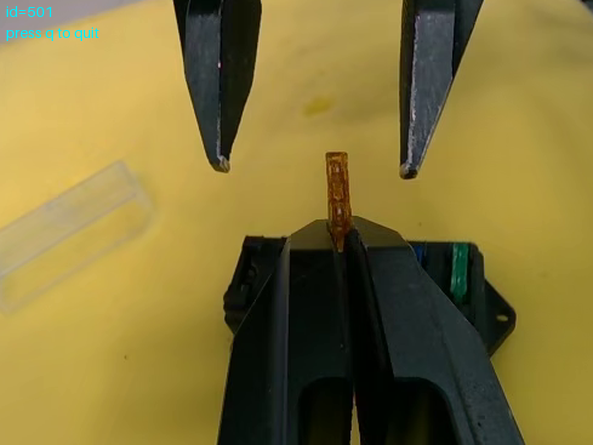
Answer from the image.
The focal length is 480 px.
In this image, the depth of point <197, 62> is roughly 11.1 cm.
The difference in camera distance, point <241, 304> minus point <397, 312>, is 11.0 cm.
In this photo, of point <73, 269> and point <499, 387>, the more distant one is point <73, 269>.
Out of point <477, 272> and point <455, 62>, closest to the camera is point <455, 62>.
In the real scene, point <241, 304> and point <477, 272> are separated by 8.2 cm, point to point.
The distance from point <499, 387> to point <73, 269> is 23.4 cm.
